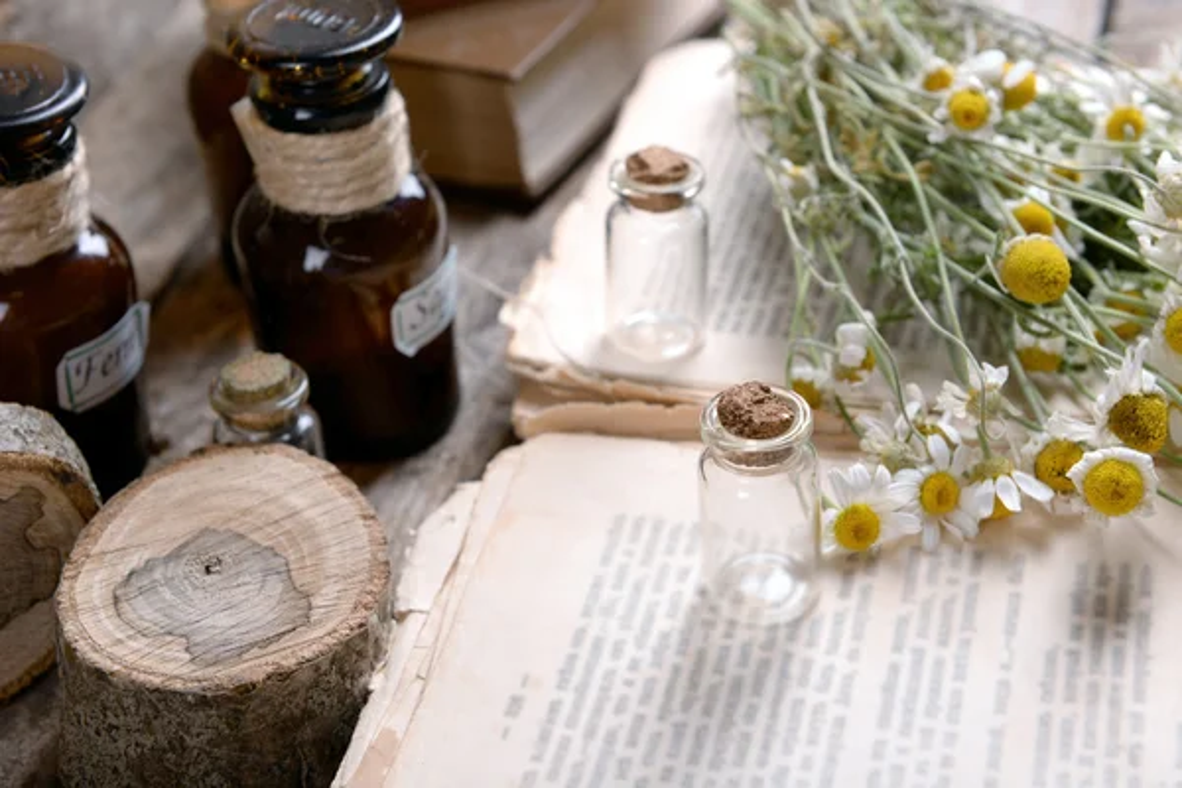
Question: What's the depth of the chamomile flower near (944,495) in this frame?
(1) 0.194 meters
(2) 0.403 meters
(3) 0.094 meters
Answer: (2)

Question: What's the depth of the cork near (755,412) in this frame?
(1) 0.251 meters
(2) 0.392 meters
Answer: (2)

Question: What's the depth of the small glass vial near (759,505) in this frame?
(1) 0.216 meters
(2) 0.110 meters
(3) 0.056 meters
(4) 0.425 meters
Answer: (4)

Question: What's the depth of the twine wrapped around bottle neck near (329,162) in this frame?
(1) 2.805 meters
(2) 0.795 meters
(3) 1.493 meters
(4) 0.423 meters
Answer: (4)

Question: What's the depth of the glass bottle body near (357,314) in this frame?
(1) 0.043 meters
(2) 0.204 meters
(3) 0.094 meters
(4) 0.442 meters
Answer: (4)

